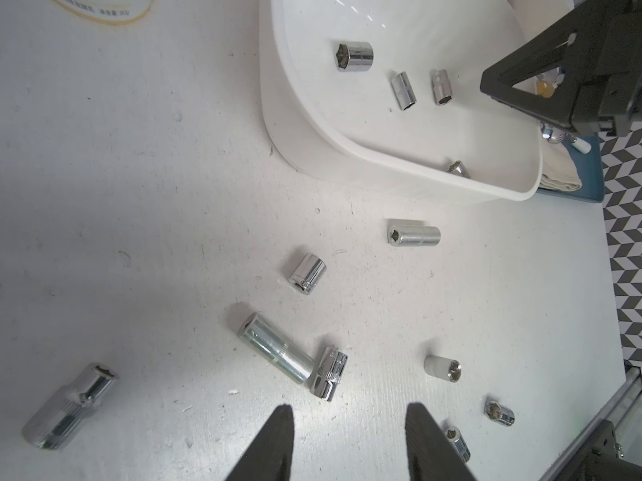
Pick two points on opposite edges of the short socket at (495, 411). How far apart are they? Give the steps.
Actual size ≈ 3.2 cm
Endpoints: (485, 406), (513, 421)
Size in pixels = √((513 − 485)² + (421 − 406)²) = 32 px
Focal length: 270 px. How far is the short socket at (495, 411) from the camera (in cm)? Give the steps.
Distance = focal length × actual size / size in pixels = 270 × 3.2 / 32 = 27.0 cm
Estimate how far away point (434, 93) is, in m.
0.285
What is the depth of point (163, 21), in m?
0.155
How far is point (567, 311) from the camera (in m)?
0.385
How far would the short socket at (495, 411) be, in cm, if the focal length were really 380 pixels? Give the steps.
Distance = focal length × actual size / size in pixels = 380 × 3.2 / 32 = 38.0 cm
